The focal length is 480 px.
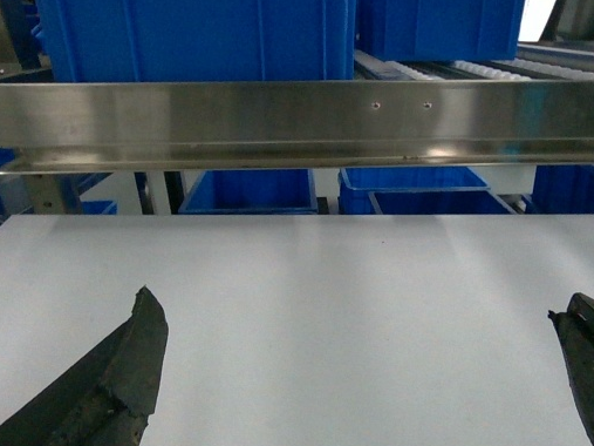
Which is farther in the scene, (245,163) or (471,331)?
(245,163)

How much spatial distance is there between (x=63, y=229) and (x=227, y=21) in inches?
13.19

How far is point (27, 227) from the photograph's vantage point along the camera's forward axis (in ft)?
2.034

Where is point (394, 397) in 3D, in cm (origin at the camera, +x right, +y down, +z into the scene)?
(7.9, 14.1, 38.1)

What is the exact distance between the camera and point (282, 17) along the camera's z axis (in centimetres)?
48.3

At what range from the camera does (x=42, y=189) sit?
726 millimetres

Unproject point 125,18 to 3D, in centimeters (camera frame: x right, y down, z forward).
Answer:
(-17.4, -20.9, 48.7)

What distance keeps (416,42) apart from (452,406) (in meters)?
0.807

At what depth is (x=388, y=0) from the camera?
36.76 inches

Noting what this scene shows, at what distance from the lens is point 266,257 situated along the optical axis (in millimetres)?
547

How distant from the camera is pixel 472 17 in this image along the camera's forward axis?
3.111ft

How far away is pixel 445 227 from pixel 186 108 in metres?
0.343

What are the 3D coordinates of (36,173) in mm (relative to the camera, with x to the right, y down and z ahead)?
(-302, -58, 567)

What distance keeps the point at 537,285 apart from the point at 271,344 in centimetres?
29.1

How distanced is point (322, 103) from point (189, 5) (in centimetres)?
16.8

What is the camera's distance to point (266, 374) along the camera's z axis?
0.405 meters

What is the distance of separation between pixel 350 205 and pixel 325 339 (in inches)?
38.22

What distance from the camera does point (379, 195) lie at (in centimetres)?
130.1

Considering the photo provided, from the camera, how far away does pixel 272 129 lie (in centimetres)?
52.6

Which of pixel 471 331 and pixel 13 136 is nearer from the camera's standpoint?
pixel 471 331
